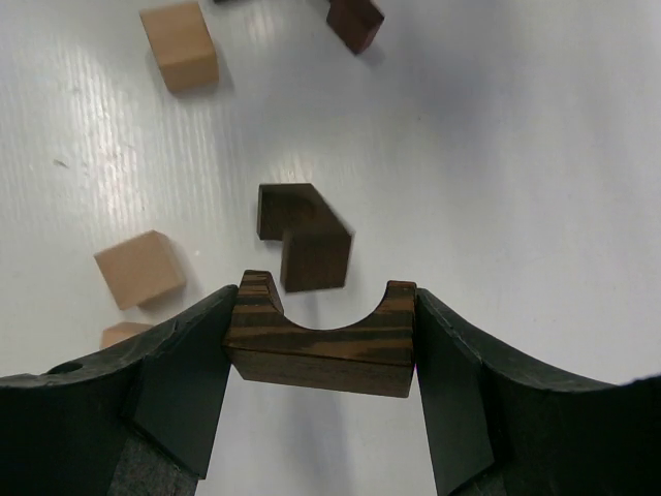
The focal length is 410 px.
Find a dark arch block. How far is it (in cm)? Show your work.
Position in the image: (320, 346)
Opposite edges: (228, 327), (413, 340)
Span in the image = √((413 - 228)² + (340 - 327)²) = 185 px
True span ≈ 5.7 cm
Distance = focal length · true span / span in the image = 410 · 5.7 / 185 = 12.6 cm
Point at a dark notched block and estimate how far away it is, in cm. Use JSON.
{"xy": [306, 238], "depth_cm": 17.2}
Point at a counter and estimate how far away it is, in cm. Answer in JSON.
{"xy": [496, 155], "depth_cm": 27.3}
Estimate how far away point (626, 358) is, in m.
0.288
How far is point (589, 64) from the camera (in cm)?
29.5
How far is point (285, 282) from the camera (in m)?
0.178
